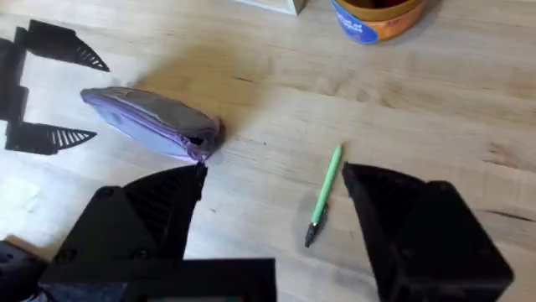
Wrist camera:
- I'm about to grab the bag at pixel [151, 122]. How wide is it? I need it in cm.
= 7.5
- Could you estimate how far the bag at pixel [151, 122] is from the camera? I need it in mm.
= 414
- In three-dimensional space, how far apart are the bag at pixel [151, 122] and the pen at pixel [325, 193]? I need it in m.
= 0.256
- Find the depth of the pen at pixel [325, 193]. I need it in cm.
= 42.4
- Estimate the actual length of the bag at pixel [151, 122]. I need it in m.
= 0.212
